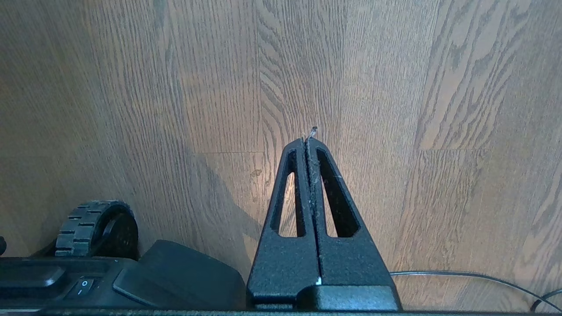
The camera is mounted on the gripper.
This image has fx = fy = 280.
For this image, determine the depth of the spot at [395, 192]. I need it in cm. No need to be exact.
Roughly 50 cm.

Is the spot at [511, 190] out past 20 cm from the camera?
Yes

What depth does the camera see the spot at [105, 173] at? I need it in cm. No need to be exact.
It's 50 cm away.

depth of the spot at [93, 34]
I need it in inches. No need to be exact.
Around 16 in.

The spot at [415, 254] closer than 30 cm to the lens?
No

